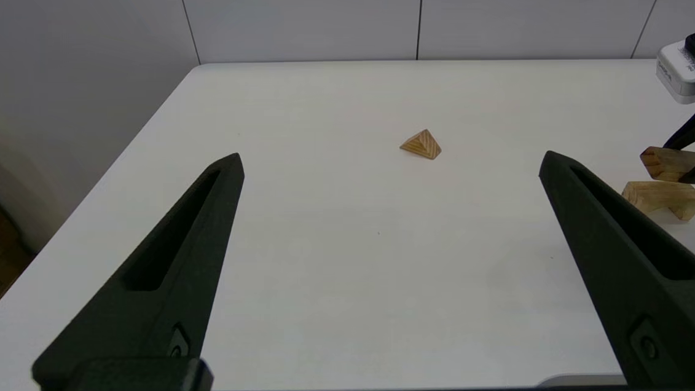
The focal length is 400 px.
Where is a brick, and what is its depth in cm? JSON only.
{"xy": [669, 165], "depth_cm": 36.7}
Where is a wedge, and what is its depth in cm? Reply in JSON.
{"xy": [421, 144], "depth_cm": 48.9}
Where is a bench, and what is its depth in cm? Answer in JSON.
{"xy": [338, 262], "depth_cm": 36.1}
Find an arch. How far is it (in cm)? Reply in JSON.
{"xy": [664, 197], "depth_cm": 37.8}
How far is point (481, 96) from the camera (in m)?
0.607
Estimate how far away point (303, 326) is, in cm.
31.2
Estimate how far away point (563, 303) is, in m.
0.327
